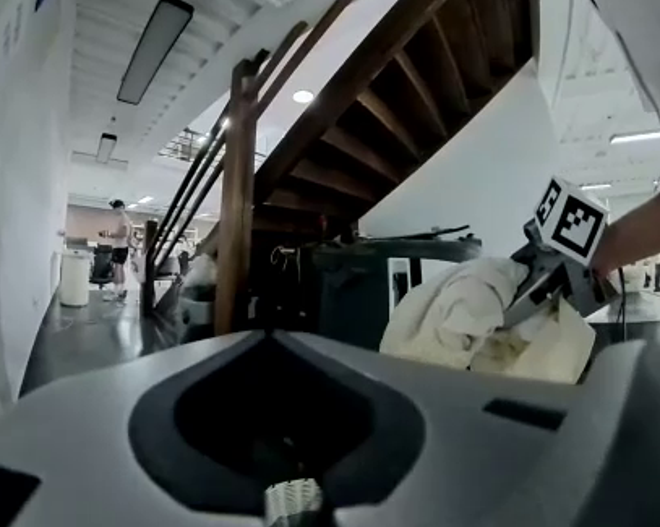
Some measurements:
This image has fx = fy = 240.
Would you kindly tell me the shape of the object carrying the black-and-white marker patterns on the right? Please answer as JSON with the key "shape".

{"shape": "cube"}

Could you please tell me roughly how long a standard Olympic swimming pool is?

A standard Olympic swimming pool is 50 metres long.

How far back from the lens is the spot at 328,96, in meters? Leave out the unit.

1.07

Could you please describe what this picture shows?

A wide-angle view of an indoor workspace shows dark wooden stairs overhead, pale cloth held by a gripper with a black-and-white marker cube, and a person standing in the background.

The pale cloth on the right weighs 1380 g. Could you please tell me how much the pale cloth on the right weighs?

1380 g

